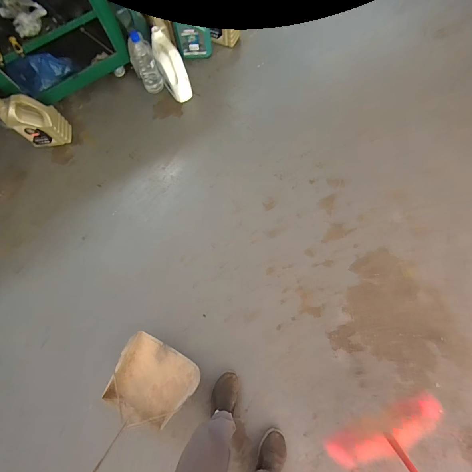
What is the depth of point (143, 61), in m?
1.278
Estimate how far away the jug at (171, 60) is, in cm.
133.7
